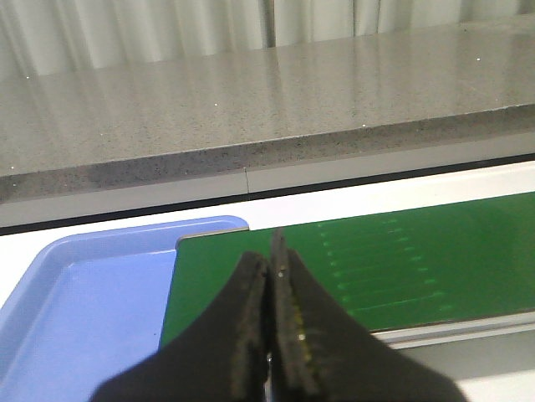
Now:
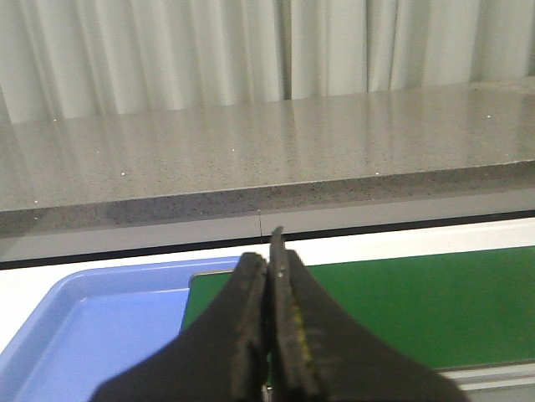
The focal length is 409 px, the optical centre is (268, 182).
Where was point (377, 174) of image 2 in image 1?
[364, 126]
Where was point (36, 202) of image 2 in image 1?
[13, 168]
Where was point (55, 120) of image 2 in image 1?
[27, 77]
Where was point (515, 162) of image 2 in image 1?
[504, 107]
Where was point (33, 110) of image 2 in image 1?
[3, 68]
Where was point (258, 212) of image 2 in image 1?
[244, 169]
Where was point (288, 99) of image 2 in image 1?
[272, 46]
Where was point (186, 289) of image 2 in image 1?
[173, 250]
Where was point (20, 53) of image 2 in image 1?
out of view
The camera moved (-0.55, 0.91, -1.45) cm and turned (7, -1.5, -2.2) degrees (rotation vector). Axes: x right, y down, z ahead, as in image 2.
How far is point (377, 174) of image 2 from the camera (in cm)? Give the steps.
Match in image 1: (364, 126)
Lens distortion: small
With the camera's turn undone = (364, 126) rotated by (-7, 1.5, 2.2) degrees = (376, 180)
Parallax in y = 180 - 174 = 6 px, too small to triangulate
Depth by eye: about 60.6 cm
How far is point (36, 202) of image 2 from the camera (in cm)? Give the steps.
Match in image 1: (13, 168)
Lens distortion: small
With the camera's turn undone = (13, 168) rotated by (-7, 1.5, 2.2) degrees = (27, 208)
Parallax in x = 27 - 36 = -9 px, too small to triangulate
Depth by eye: about 61.0 cm
